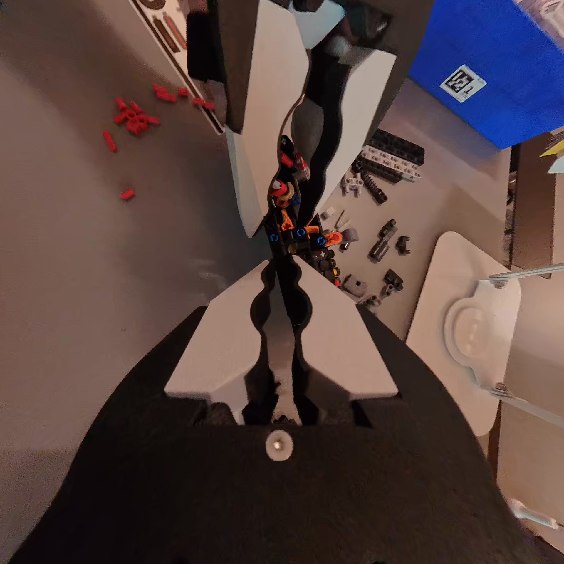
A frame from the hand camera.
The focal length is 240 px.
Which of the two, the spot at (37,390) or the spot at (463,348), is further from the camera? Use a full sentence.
Of the spot at (37,390) and the spot at (463,348), the more distant from the viewpoint is the spot at (463,348).

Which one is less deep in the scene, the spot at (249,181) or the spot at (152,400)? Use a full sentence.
Measured from the camera, the closer of the spot at (249,181) and the spot at (152,400) is the spot at (152,400).

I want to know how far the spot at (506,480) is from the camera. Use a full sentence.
The distance from the camera to the spot at (506,480) comes out to 30.5cm.

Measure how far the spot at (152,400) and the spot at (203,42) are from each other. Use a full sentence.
The distance from the spot at (152,400) to the spot at (203,42) is 14.2cm.

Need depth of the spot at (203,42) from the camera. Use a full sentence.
The spot at (203,42) appears at a camera distance of 10.4cm.

